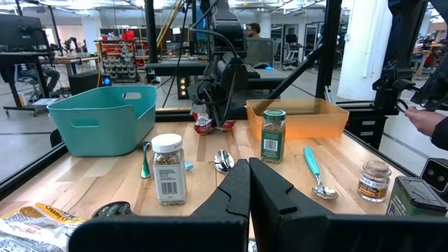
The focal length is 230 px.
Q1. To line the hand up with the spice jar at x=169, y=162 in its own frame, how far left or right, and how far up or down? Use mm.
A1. left: 94 millimeters, down: 105 millimeters

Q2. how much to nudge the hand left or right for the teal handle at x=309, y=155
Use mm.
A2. right: 166 millimeters

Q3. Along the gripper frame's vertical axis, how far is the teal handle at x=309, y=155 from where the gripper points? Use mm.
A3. down: 164 millimeters

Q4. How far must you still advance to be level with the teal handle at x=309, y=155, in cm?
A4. 33.9 centimeters

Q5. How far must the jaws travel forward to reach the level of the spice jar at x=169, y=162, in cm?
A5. 19.9 centimeters

